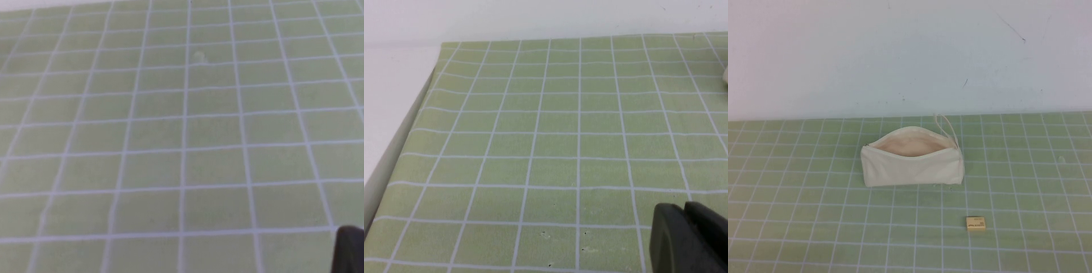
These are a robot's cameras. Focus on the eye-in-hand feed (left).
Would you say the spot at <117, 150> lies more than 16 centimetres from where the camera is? Yes.
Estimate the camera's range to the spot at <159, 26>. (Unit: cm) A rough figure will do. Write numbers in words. Forty-seven centimetres.
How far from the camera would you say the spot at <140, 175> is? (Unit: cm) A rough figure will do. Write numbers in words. Thirty-two centimetres.
